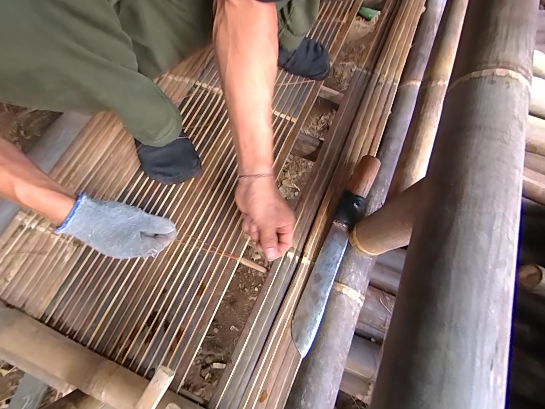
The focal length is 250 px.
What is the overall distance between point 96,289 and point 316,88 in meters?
0.575

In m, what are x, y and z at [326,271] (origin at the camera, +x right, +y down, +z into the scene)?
(0.090, 0.112, 0.415)

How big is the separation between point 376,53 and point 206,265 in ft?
1.957

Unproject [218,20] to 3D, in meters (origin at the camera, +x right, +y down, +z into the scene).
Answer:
(-0.067, -0.229, 0.311)

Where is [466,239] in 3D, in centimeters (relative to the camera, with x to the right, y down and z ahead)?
(14.3, 2.6, 18.3)

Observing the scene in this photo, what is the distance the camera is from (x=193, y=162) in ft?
1.513

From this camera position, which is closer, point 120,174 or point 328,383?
point 328,383

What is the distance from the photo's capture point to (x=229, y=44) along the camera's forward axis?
1.010 ft

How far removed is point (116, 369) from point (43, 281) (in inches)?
7.73

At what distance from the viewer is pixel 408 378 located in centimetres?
16.3

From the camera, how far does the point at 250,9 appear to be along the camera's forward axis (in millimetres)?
294

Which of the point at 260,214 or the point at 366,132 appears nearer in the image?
the point at 260,214

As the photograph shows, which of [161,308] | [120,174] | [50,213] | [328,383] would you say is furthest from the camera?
[120,174]

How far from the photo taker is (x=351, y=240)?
42.7cm

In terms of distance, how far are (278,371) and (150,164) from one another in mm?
412

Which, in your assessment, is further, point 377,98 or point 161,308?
point 377,98

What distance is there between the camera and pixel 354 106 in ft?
1.726

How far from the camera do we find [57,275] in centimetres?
41.8

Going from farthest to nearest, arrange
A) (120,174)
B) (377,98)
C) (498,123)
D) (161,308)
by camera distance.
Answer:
(377,98) → (120,174) → (161,308) → (498,123)

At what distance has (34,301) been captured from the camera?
0.406 m

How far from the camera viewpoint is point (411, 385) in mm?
160

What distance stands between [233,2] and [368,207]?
1.204ft

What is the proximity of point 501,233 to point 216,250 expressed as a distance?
14.50 inches
